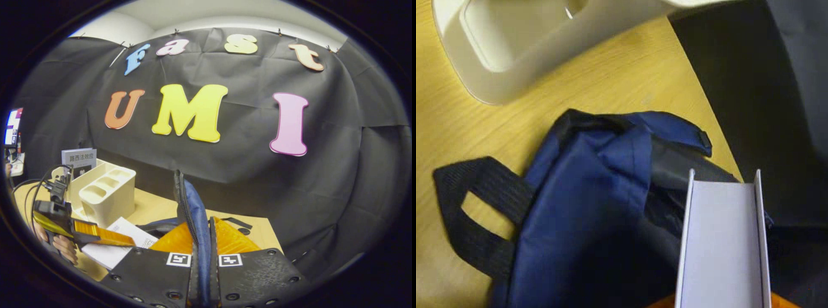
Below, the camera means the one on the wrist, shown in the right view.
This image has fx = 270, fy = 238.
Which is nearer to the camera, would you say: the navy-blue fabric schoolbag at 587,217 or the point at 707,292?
The point at 707,292, by the look of it.

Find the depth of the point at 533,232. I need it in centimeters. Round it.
The point at 533,232 sits about 14 cm away.

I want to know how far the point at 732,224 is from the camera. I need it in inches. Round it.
Roughly 4 in from the viewpoint.

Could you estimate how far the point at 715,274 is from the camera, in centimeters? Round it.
Around 10 cm.

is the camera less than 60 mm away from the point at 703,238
no

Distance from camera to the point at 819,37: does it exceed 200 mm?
yes

